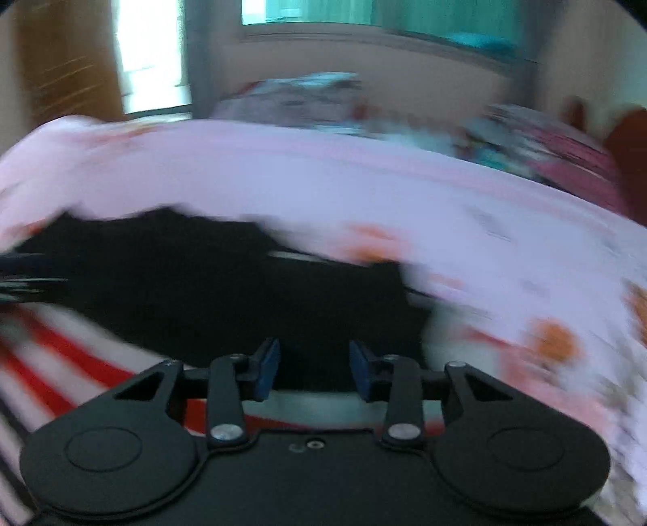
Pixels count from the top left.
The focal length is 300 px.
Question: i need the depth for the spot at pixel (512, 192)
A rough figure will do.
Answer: 13 in.

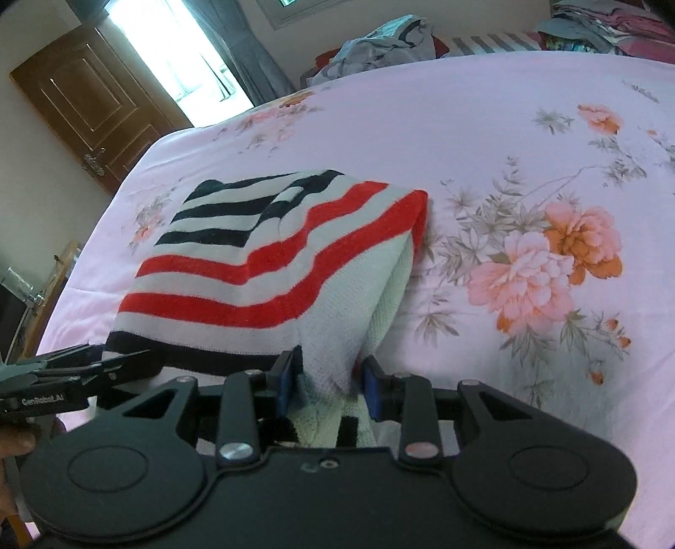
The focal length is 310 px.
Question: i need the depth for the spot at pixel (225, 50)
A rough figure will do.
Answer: 54 in.

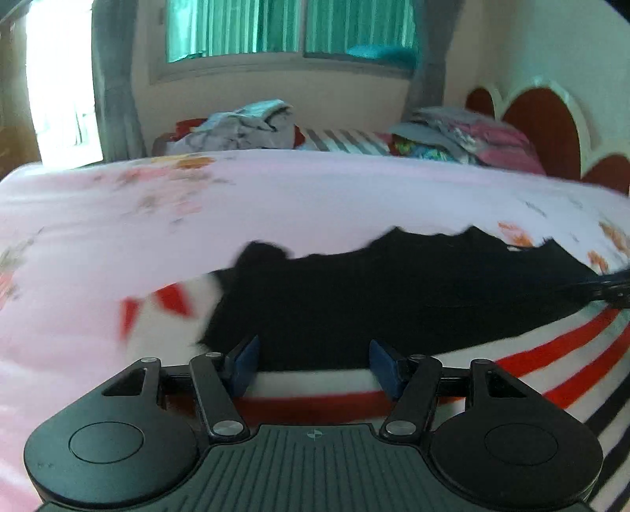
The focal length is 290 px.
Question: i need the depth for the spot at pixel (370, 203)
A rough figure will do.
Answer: 12 in.

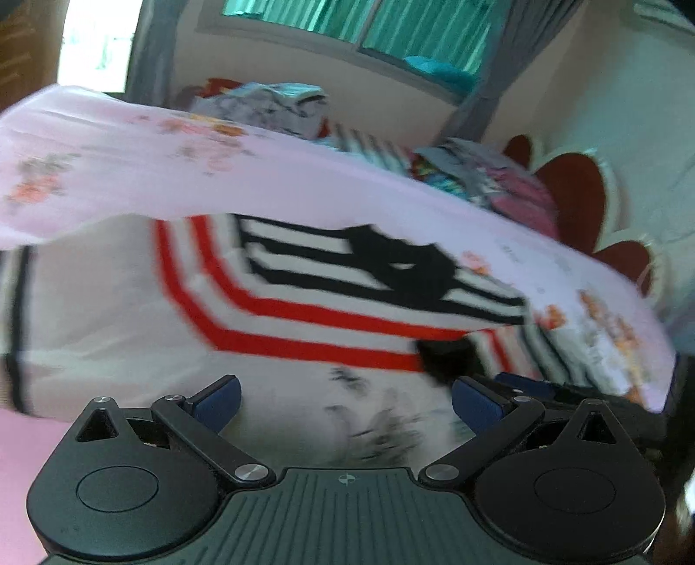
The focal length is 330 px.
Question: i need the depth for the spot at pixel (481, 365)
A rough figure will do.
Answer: 12 in.

